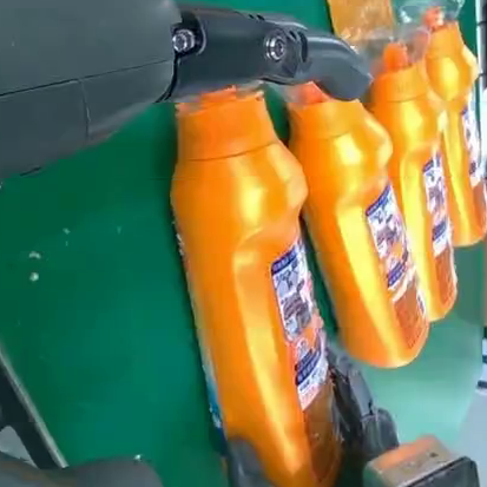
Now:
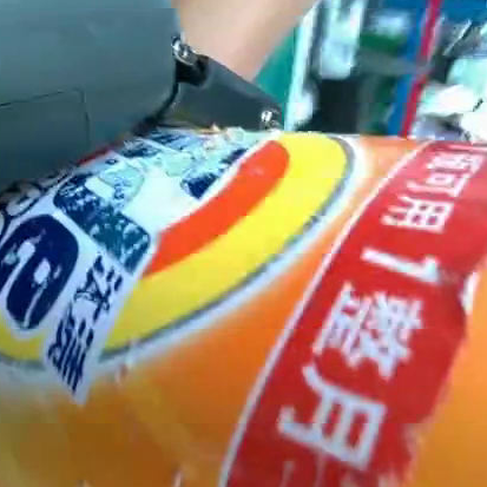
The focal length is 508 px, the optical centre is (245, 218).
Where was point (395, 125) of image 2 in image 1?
out of view
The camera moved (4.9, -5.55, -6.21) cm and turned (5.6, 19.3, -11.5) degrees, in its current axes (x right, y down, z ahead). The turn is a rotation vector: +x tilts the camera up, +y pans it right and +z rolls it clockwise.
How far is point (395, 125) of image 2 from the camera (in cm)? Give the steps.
Same point in image 1: out of view, so can't triangulate
Estimated depth ≈ 212.9 cm
